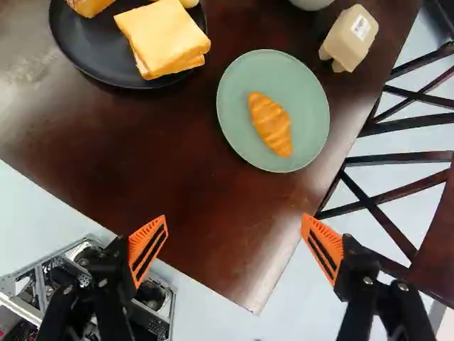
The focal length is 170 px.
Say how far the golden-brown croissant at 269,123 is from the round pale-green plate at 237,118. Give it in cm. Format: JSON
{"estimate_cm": 6.4}
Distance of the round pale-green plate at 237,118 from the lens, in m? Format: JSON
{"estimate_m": 0.334}
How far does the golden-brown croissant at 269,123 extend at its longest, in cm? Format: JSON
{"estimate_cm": 11.0}
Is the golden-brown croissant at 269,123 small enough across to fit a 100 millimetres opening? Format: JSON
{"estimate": true}
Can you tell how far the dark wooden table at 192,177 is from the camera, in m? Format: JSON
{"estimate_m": 0.311}
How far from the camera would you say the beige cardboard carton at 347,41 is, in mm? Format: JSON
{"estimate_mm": 346}
